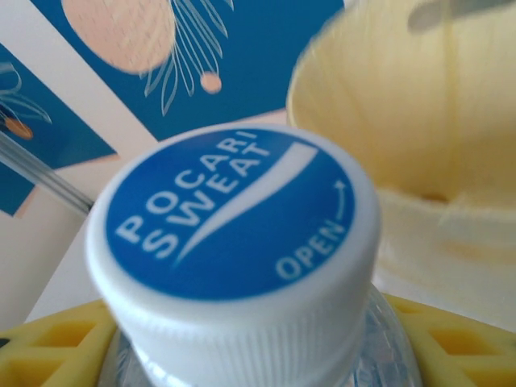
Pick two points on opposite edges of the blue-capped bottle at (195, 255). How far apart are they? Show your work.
Actual size ~ 5.3 cm
Edge pixels: (87, 255), (374, 255)
Size in the image = 374 - 87 = 287 px
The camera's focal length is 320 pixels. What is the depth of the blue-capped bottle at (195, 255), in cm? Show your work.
Distance from the camera = focal length * actual size / size in the image = 320 * 5.3 / 287 = 5.9 cm
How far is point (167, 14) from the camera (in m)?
0.44
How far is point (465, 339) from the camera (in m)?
0.07
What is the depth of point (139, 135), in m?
0.66
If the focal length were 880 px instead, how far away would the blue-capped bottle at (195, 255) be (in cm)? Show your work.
Distance from the camera = focal length * actual size / size in the image = 880 * 5.3 / 287 = 16.3 cm
